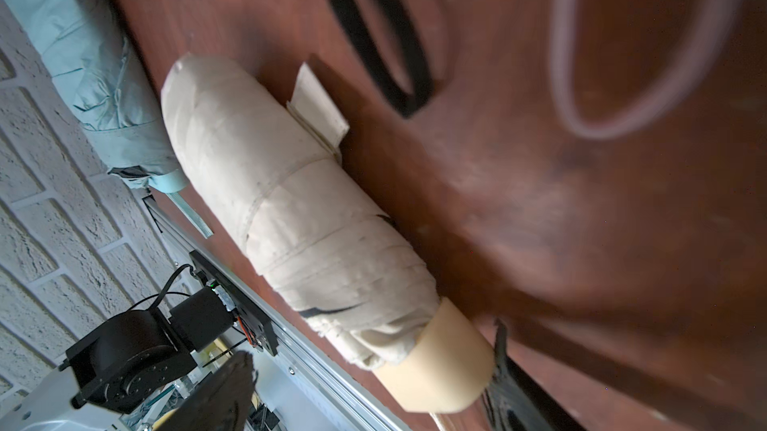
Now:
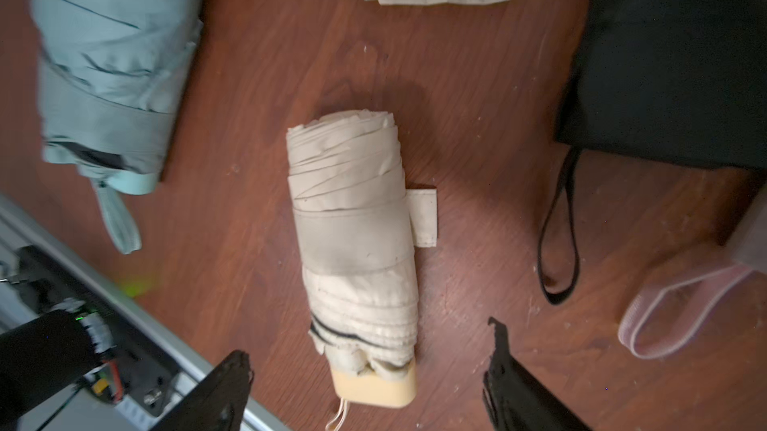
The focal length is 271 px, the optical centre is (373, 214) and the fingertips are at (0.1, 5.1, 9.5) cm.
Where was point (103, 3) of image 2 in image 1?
[60, 64]
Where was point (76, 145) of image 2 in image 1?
[115, 169]
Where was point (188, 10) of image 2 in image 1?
[100, 30]
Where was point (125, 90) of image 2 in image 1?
[106, 117]
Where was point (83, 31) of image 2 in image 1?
[67, 90]
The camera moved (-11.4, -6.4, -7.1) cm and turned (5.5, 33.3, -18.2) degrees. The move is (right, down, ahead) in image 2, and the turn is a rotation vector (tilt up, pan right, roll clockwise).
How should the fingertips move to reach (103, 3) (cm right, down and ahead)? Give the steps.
Match in image 1: (60, 64)
Lens distortion: small
Without the rotation = (60, 64) rotated by (-5.5, -33.3, 18.2) degrees = (-721, -530)
Shift in x = -721 − 103 = -824 px
Pixels from centre = -721 − 373 = -1094 px
Depth = (focal length × move right − pixels from centre × move ahead) / shift = (271 × (-11.4) − (-1094) × (-7.1)) / (-824) = (-3089.4 − 7767.4) / (-824) = -10856.8 / (-824) = 13.2 cm
Right of the camera ≈ -13.3 cm
Down from the camera ≈ -9.6 cm
From the fingertips = (right, down, depth) − fingertips = (-13.3, -9.6, 13.2) − (0.1, 5.1, 9.5) = (-13.4, -14.7, 3.7) cm
Is that point where the fingertips would close? no
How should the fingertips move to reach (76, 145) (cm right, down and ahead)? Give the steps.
Match in image 1: (115, 169)
Lens distortion: small
Without the rotation = (115, 169) rotated by (-5.5, -33.3, 18.2) degrees = (-566, -131)
Shift in x = -566 − 76 = -642 px
Pixels from centre = -566 − 373 = -939 px
Depth = (focal length × move right − pixels from centre × move ahead) / shift = (271 × (-11.4) − (-939) × (-7.1)) / (-642) = (-3089.4 − 6666.9) / (-642) = -9756.3 / (-642) = 15.2 cm
Right of the camera ≈ -16.8 cm
Down from the camera ≈ -3.6 cm
From the fingertips = (right, down, depth) − fingertips = (-16.8, -3.6, 15.2) − (0.1, 5.1, 9.5) = (-16.9, -8.7, 5.7) cm
Is that point where the fingertips would close? no
